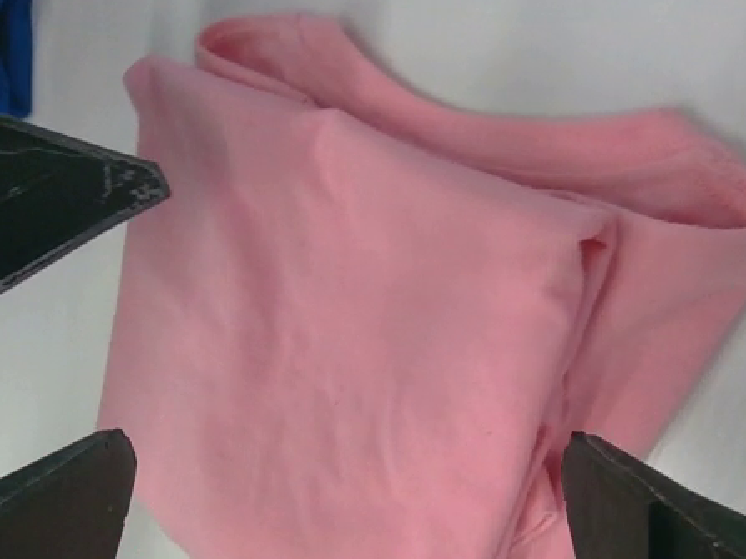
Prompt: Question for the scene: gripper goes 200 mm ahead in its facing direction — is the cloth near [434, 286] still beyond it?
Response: no

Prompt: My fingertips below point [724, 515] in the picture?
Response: no

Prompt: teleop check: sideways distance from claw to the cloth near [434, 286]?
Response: 2.8 cm right

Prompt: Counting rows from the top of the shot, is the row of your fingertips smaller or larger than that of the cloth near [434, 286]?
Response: larger

